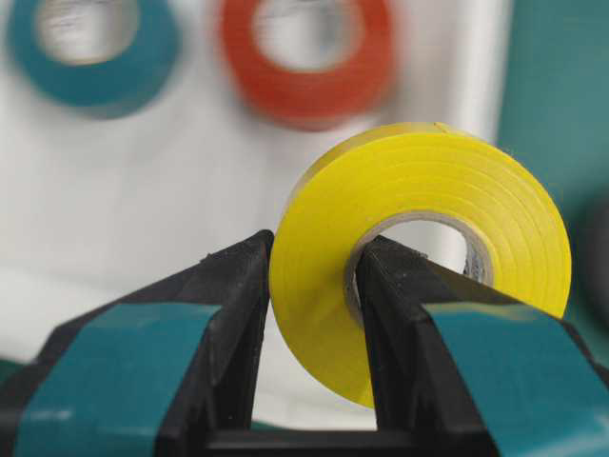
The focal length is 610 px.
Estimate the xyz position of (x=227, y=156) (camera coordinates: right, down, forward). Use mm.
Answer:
(-28, -28, 250)

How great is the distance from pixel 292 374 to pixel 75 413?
14.4cm

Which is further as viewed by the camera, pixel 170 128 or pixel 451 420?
pixel 170 128

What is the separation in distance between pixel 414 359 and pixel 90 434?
50mm

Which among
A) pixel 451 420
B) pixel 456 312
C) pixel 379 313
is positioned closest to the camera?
pixel 451 420

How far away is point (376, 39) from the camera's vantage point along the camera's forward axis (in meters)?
0.229

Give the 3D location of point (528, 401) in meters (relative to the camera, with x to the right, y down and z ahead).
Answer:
(0.033, 0.025, 0.085)

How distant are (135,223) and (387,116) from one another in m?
0.112

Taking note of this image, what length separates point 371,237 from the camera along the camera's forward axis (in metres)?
0.137

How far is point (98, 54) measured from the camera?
0.809 feet

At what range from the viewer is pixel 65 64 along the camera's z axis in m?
0.241

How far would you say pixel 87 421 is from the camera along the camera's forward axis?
0.292ft

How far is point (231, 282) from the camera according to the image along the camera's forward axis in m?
0.121

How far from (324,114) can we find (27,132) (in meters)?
0.129

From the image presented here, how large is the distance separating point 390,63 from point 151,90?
0.320 ft

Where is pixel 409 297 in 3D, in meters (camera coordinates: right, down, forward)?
(0.021, 0.013, 0.110)

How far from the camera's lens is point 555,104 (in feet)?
0.793

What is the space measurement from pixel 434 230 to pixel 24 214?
0.549ft

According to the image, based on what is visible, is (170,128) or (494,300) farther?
(170,128)

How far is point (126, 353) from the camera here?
0.301 ft

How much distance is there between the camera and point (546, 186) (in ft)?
0.784

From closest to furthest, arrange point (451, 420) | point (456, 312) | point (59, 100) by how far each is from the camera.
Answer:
point (451, 420) < point (456, 312) < point (59, 100)

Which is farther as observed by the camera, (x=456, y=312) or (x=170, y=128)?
(x=170, y=128)
